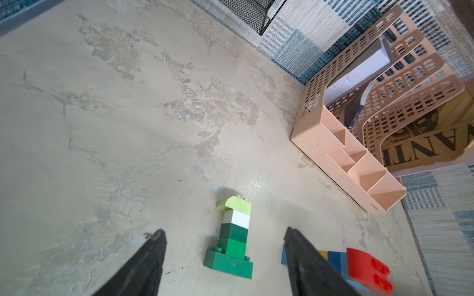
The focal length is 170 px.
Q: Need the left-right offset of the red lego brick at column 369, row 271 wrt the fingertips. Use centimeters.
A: right by 17 cm
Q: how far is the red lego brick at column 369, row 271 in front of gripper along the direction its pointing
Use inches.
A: 2 in
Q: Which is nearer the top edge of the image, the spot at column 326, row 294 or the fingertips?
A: the fingertips
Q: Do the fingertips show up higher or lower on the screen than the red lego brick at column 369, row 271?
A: higher
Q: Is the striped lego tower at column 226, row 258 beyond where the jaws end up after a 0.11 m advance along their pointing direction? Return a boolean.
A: false
